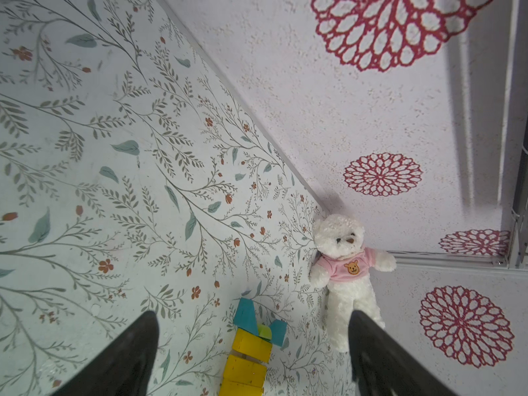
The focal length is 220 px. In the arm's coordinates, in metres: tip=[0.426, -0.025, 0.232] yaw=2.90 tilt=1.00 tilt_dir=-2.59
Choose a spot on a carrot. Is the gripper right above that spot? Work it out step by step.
Carrot: pixel (250, 360)
Spot straight below the gripper: (105, 271)
Error right in the picture ~ 0.228 m
Error up in the picture ~ -0.162 m
Picture right, in the arm's axes = (cos(yaw), sin(yaw)) = (cos(2.90), sin(2.90)) = (-0.971, 0.239)
Picture up, in the arm's axes = (-sin(yaw), cos(yaw)) = (-0.239, -0.971)
Move = error right * picture right + error up * picture up = 0.228 * (-0.971, 0.239) + (-0.162) * (-0.239, -0.971) = (-0.183, 0.212) m
Goal = tip + move = (0.426, -0.025) + (-0.183, 0.212) = (0.243, 0.187) m
Distance to move = sqrt((-0.183)**2 + 0.212**2) = 0.280 m
Lined up (within 0.02 m)? 0.280 >= 0.02, so no
